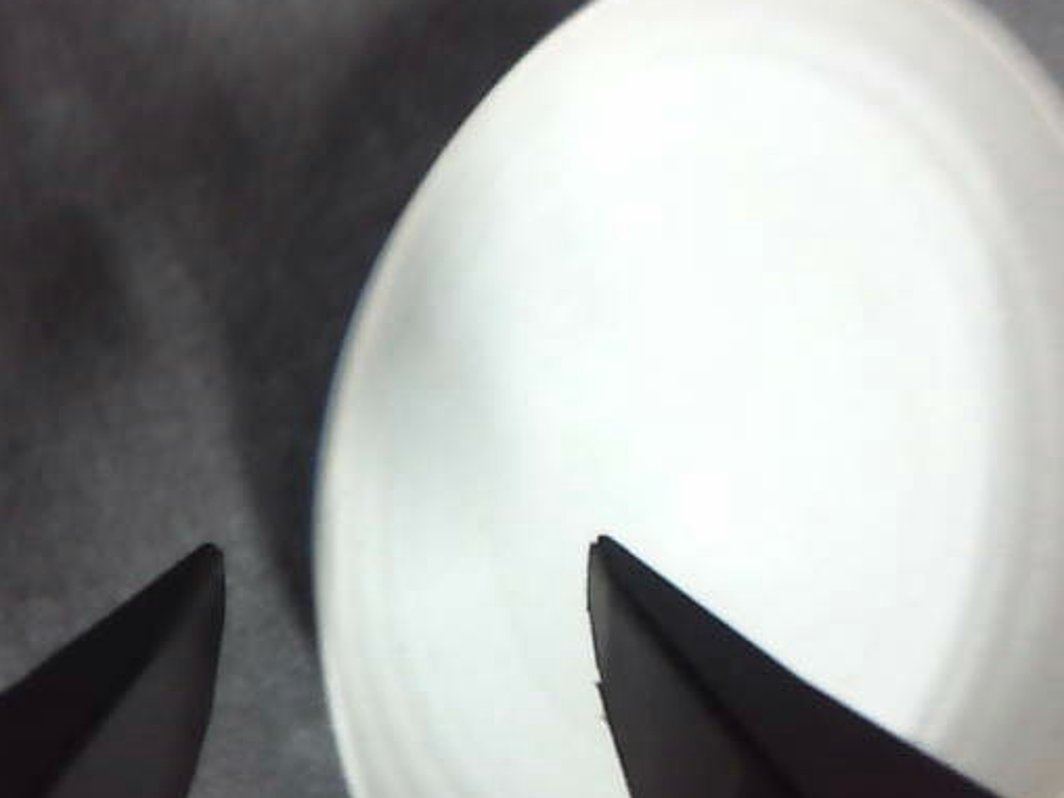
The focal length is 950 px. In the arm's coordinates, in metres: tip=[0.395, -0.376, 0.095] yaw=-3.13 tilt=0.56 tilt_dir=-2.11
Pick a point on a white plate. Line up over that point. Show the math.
White plate: at (713, 302)
Spot straight below the gripper: (337, 539)
Gap right in the picture ≈ 0.084 m
Gap up in the picture ≈ 0.046 m
Picture right, in the arm's axes = (cos(yaw), sin(yaw)) = (cos(-3.13), sin(-3.13)) = (-1.000, -0.012)
Picture up, in the arm's axes = (-sin(yaw), cos(yaw)) = (0.012, -1.000)
Move = gap right × picture right + gap up × picture up = 0.084 × (-1.000, -0.012) + 0.046 × (0.012, -1.000) = (-0.083, -0.047) m
Target = tip + move = (0.395, -0.376) + (-0.083, -0.047) = (0.312, -0.423) m
Length of the move = √((-0.083)² + (-0.047)²) = 0.095 m
Already lined up (within 0.02 m)? 0.095 ≥ 0.02, so no
